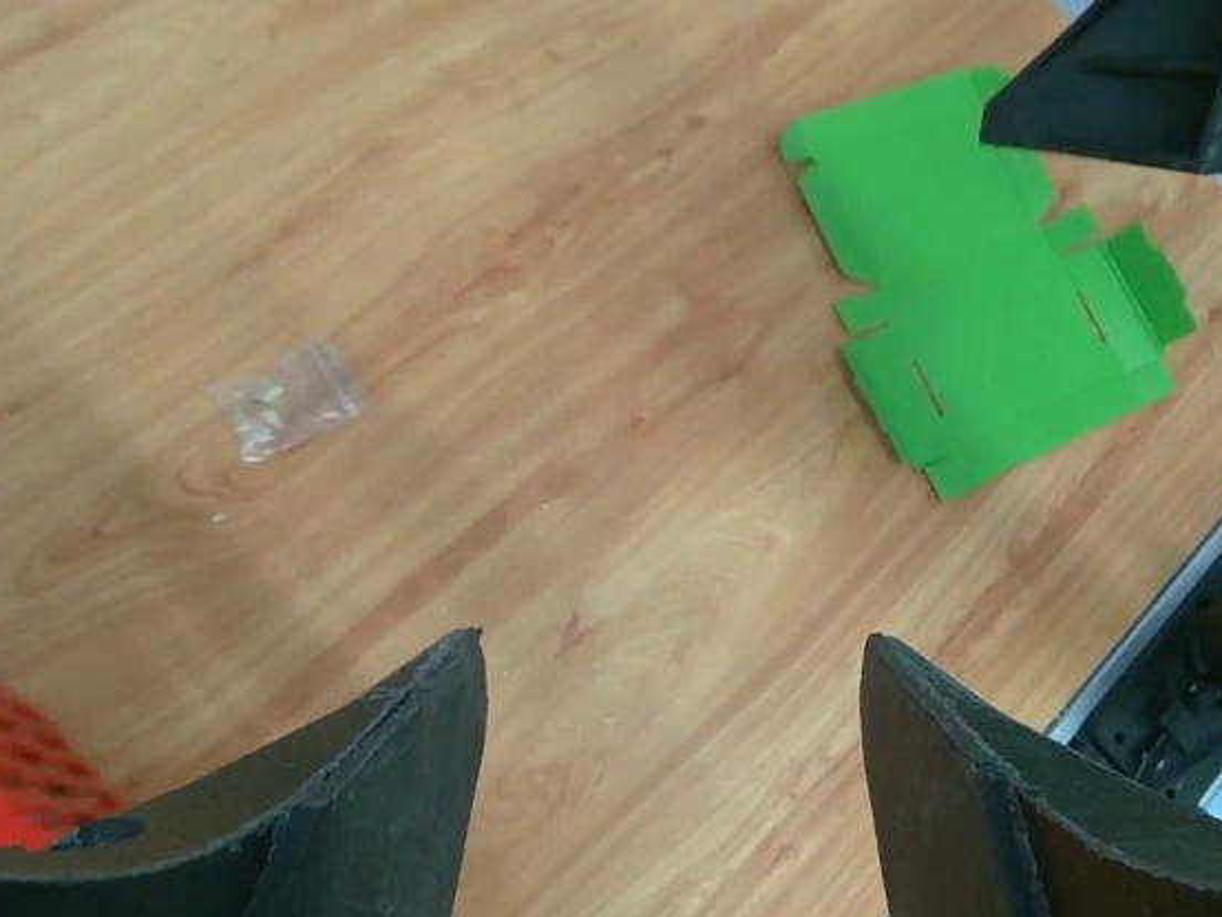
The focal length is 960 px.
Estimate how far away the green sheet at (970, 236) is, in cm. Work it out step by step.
Real size ≈ 23.0 cm
Edges: (897, 88), (1070, 439)
Apparent size = √((1070 - 897)² + (439 - 88)²) = 391 px
Distance from the camera = focal length · real size / apparent size = 960 · 23.0 / 391 = 56.5 cm
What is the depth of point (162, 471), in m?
0.425
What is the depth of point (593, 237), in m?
0.499
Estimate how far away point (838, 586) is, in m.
0.489
